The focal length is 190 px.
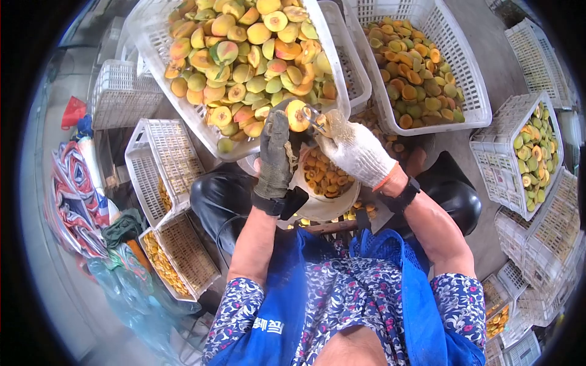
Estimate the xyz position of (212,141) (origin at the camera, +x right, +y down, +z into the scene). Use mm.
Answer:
(-235, -120, 420)

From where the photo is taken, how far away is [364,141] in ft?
0.836

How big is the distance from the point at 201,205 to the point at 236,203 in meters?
0.082

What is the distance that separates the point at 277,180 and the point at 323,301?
19.8cm

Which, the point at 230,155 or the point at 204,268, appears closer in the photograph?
the point at 230,155

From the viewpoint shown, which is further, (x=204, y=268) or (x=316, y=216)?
(x=204, y=268)

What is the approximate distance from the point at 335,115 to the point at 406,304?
264 mm

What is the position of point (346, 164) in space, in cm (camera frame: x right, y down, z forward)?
(5.8, -3.5, 27.0)

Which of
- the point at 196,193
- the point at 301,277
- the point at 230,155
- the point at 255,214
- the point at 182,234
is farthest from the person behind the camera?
the point at 182,234

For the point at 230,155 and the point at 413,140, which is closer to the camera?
the point at 230,155

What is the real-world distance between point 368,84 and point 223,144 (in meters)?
0.381

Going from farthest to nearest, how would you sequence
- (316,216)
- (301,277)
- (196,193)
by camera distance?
(316,216), (196,193), (301,277)

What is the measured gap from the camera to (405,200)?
0.820 ft

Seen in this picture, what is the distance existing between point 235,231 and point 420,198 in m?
0.372

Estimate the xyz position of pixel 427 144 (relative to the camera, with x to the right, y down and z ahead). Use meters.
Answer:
(0.465, -0.170, 0.601)

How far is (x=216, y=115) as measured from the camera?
383mm

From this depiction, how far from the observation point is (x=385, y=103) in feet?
1.294

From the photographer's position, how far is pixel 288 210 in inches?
14.09

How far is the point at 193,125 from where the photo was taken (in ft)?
1.196

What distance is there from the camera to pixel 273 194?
30.3 cm

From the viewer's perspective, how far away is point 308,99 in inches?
16.77

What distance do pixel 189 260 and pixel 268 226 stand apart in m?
0.902

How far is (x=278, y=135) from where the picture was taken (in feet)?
0.874
